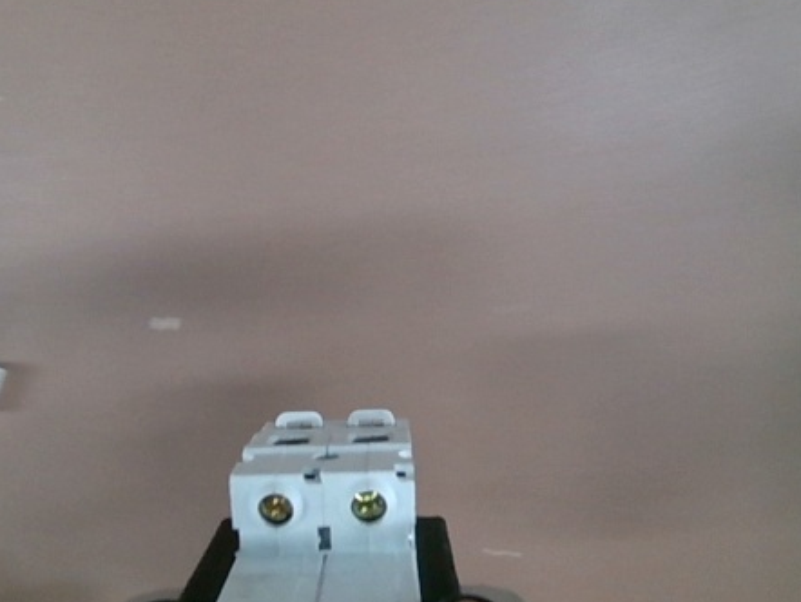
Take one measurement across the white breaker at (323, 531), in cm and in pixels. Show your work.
Actual span ≈ 3.4 cm
Edge pixels: (238, 530), (414, 533)
Span in pixels = sqrt((414 - 238)^2 + (533 - 530)^2) = 176 px
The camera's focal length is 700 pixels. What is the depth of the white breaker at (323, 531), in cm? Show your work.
Distance = focal length * actual span / span in pixels = 700 * 3.4 / 176 = 13.5 cm
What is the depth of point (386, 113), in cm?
24.7
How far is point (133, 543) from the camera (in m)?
0.281
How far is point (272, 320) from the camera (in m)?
0.263
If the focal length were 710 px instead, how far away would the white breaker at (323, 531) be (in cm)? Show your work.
Distance = focal length * actual span / span in pixels = 710 * 3.4 / 176 = 13.7 cm
